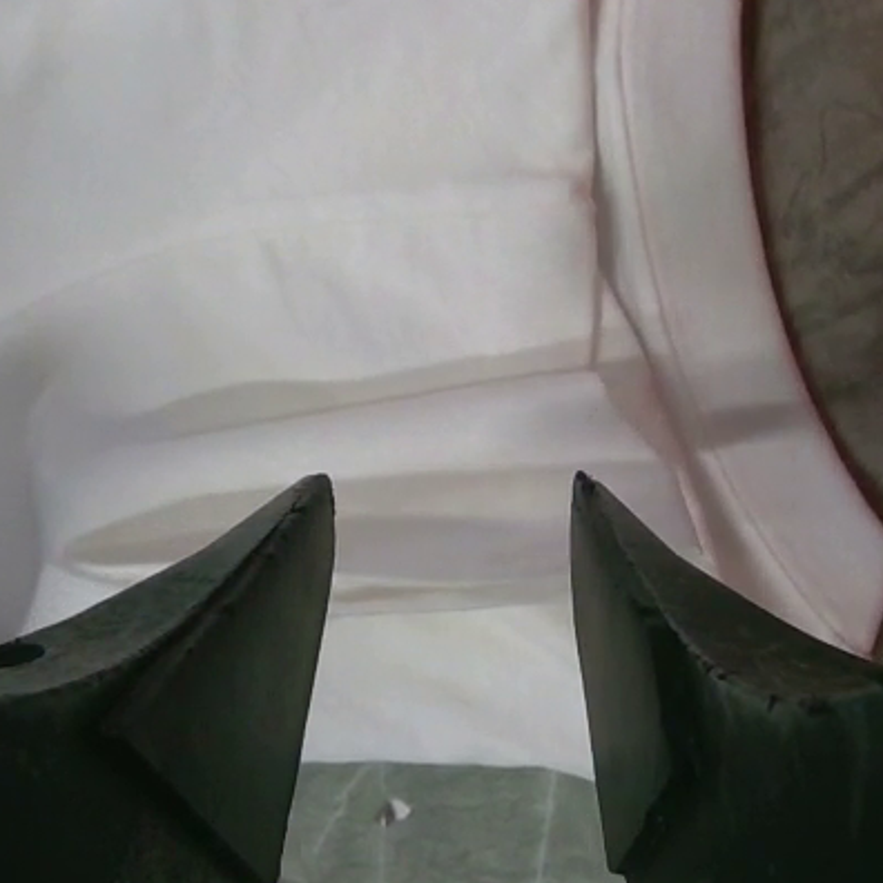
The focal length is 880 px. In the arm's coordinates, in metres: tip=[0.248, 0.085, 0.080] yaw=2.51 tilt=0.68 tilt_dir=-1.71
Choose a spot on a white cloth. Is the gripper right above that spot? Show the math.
White cloth: pixel (299, 166)
Spot straight below the gripper: (566, 389)
Offset right in the image ≈ -0.070 m
Offset up in the image ≈ 0.052 m
Image right, in the arm's axes = (cos(yaw), sin(yaw)) = (cos(2.51), sin(2.51)) = (-0.807, 0.590)
Image up, in the arm's axes = (-sin(yaw), cos(yaw)) = (-0.590, -0.807)
Move = offset right × image right + offset up × image up = -0.070 × (-0.807, 0.590) + 0.052 × (-0.590, -0.807) = (0.026, -0.083) m
New position = tip + move = (0.248, 0.085) + (0.026, -0.083) = (0.274, 0.002) m
Length of the move = √(0.026² + (-0.083)²) = 0.087 m
Lined up (within 0.02 m)? 0.087 ≥ 0.02, so no
